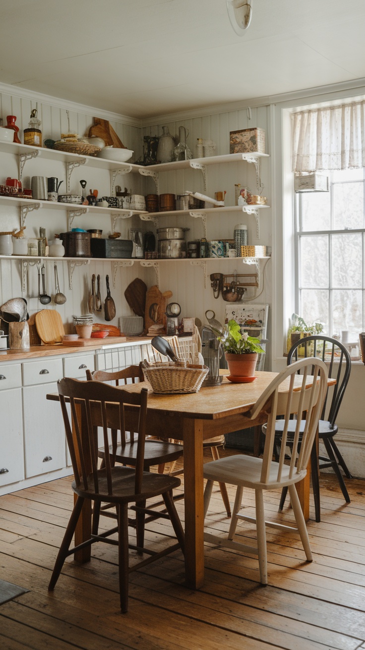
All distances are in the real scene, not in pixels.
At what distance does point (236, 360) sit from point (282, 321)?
175 centimetres

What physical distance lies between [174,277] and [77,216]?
3.49 feet

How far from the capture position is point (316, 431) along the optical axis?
296cm

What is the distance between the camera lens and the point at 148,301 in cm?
564

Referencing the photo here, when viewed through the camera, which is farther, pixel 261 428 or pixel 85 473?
pixel 261 428

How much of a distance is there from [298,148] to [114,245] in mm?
1656

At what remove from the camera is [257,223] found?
5.04 metres

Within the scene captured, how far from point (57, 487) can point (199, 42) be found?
2962 millimetres

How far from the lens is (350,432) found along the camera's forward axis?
14.7ft

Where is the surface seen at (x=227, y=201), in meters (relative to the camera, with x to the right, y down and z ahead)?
(0.38, -1.03, 5.23)

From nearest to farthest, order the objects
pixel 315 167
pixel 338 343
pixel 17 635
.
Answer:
pixel 17 635
pixel 338 343
pixel 315 167

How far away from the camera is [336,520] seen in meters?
3.49

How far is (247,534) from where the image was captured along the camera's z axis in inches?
129

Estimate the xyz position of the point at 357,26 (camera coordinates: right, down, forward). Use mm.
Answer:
(990, -1692, 3527)

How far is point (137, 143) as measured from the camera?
570 centimetres

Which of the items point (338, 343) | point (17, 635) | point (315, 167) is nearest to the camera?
point (17, 635)

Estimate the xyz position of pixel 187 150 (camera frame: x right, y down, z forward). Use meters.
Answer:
(0.04, -1.46, 5.19)

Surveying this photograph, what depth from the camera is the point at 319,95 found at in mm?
4688

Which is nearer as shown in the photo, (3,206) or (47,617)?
(47,617)

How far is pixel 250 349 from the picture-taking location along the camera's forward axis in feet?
10.7

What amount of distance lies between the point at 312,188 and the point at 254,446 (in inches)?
79.6

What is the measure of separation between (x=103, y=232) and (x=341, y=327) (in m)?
2.13

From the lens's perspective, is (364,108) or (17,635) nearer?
(17,635)
